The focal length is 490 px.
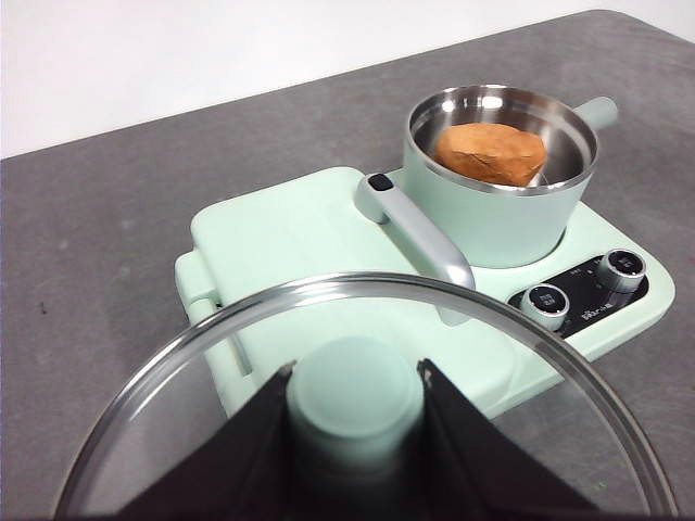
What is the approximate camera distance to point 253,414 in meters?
0.09

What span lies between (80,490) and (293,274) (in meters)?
0.24

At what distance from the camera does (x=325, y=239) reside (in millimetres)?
397

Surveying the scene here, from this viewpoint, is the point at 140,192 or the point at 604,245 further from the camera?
the point at 140,192

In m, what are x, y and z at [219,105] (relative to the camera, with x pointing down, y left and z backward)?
(-0.222, 0.194, -0.707)

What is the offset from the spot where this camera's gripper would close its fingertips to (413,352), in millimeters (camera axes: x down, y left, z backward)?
(30, -36, -196)

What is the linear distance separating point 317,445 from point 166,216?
504mm

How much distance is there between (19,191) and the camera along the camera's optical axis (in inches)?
22.41

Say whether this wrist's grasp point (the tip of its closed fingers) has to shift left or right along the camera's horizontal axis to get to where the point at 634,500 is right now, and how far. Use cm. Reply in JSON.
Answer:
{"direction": "right", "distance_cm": 6.7}

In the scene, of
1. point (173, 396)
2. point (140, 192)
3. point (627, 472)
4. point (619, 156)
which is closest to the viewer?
point (627, 472)

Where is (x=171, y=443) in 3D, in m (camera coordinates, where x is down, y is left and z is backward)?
(0.055, 0.055, -0.149)

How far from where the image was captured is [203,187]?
58.0cm

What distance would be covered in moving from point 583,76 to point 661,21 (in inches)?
18.35

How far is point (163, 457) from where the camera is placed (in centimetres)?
14.5

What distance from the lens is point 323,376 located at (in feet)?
0.32

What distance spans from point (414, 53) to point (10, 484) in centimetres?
77.7

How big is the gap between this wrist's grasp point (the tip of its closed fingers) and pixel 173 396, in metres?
0.07

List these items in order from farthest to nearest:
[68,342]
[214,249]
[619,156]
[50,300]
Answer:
[619,156] → [50,300] → [68,342] → [214,249]

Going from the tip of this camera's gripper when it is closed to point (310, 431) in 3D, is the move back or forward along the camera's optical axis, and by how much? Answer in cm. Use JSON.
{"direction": "back", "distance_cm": 3.3}

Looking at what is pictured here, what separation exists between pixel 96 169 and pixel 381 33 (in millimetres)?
465

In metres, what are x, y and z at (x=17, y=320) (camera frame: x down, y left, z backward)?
(0.054, 0.303, -0.445)

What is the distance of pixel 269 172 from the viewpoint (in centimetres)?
60.1

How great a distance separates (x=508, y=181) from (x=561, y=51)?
0.57m

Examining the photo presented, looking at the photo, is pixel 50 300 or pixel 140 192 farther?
pixel 140 192

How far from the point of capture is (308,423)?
0.09 metres

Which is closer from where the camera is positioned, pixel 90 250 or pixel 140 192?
pixel 90 250

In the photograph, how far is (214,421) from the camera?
153 mm
